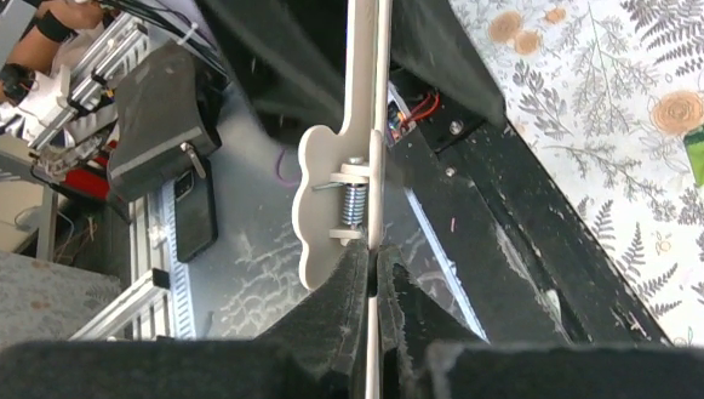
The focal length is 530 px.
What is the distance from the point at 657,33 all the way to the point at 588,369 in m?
0.522

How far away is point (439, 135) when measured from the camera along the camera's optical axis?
21.79 inches

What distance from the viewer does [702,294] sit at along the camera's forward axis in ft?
1.187

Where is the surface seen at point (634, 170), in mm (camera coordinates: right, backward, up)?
(235, -423, 24)

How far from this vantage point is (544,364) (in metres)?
0.033

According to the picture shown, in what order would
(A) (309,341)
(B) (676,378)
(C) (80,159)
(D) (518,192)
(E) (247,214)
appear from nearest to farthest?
(B) (676,378) → (A) (309,341) → (D) (518,192) → (E) (247,214) → (C) (80,159)

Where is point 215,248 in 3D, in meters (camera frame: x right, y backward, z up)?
(-0.184, -0.720, -0.065)

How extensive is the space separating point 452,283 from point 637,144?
0.200 metres

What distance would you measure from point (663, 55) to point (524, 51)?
0.445ft

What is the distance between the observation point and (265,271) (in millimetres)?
641

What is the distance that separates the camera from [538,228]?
0.454 meters

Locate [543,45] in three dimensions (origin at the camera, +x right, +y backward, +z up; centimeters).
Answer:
(19.7, -52.5, 15.8)

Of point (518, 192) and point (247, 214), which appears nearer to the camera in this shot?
point (518, 192)

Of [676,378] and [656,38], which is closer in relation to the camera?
[676,378]

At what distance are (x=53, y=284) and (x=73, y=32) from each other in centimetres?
126.1

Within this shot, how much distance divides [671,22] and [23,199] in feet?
10.204

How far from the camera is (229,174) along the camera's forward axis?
76.4 centimetres

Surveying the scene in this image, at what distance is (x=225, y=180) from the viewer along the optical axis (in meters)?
0.764

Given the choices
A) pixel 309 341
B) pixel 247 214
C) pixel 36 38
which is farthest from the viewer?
pixel 36 38

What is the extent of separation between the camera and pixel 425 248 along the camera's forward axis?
51.4 cm

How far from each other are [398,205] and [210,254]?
11.82 inches

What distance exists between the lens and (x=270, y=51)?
7.34 inches
